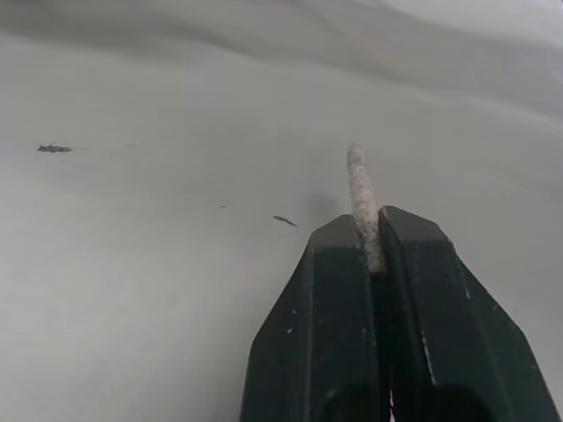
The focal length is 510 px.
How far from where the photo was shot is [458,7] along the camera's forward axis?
9.70 inches

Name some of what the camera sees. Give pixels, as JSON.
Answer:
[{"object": "lace", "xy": [360, 187]}]

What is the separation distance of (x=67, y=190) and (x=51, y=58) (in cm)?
5.3

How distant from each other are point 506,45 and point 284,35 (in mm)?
111

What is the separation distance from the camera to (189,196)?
0.132 metres

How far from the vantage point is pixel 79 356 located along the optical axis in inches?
4.07

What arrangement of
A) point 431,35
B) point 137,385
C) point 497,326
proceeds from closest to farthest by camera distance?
point 497,326 < point 137,385 < point 431,35

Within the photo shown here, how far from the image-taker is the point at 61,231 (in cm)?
12.0

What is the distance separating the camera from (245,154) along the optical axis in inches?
5.71

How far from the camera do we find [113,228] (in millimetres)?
122

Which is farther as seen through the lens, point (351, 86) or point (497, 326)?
point (351, 86)

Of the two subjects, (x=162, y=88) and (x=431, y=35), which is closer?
(x=162, y=88)

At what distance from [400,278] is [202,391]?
0.052m

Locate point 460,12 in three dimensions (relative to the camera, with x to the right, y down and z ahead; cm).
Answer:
(8.9, -9.9, 24.3)

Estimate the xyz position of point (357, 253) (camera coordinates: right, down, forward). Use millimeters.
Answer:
(11, 6, 75)

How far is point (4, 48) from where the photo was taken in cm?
15.5

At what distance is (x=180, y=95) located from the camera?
157mm

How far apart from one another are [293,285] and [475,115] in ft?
0.450
